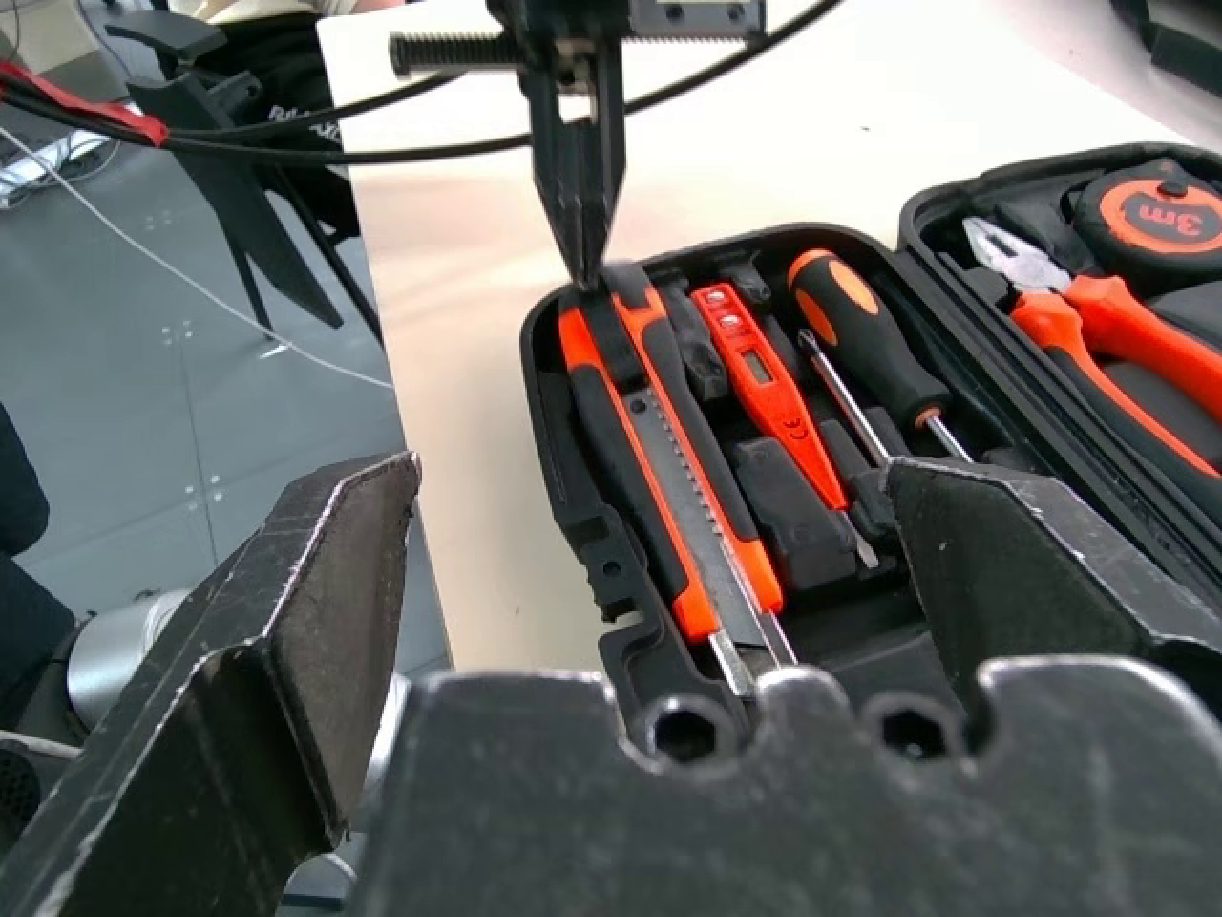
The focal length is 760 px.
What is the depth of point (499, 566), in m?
0.240
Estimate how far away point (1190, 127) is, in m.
0.358
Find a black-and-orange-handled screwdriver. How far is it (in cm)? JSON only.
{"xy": [871, 342], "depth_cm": 25.2}
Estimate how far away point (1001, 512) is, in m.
0.075
